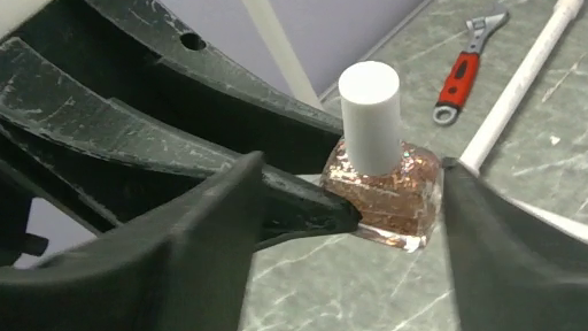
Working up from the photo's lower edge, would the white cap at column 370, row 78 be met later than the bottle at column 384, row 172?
Yes
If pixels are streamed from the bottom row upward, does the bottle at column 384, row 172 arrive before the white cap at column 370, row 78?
Yes
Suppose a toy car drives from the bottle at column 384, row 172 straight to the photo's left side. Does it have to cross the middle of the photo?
Yes
